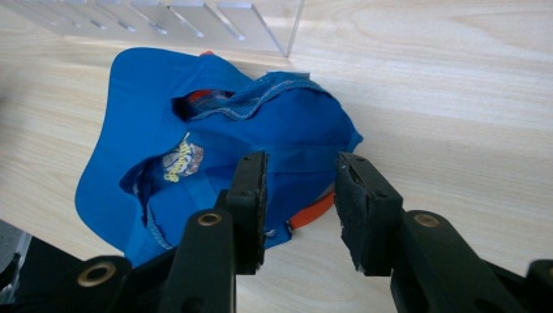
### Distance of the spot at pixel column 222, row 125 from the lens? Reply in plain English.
Maybe 0.157 metres.

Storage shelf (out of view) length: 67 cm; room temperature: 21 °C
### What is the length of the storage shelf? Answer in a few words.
67 cm

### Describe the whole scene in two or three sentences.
A blue cap with some orange-red parts lies on a light wood-grain surface, with the black fingers of a gripper reaching in from the bottom of the view. Part of a clear plastic object with a row of slots can be seen at the top left.

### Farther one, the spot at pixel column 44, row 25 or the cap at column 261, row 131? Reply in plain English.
It would be the spot at pixel column 44, row 25.

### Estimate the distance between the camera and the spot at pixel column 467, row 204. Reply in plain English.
About 0.174 metres.

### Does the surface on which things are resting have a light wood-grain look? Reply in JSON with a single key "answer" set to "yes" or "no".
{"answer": "yes"}

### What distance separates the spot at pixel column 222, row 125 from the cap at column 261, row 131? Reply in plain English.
Just about 0.030 metres.

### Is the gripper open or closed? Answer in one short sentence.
The gripper is open.

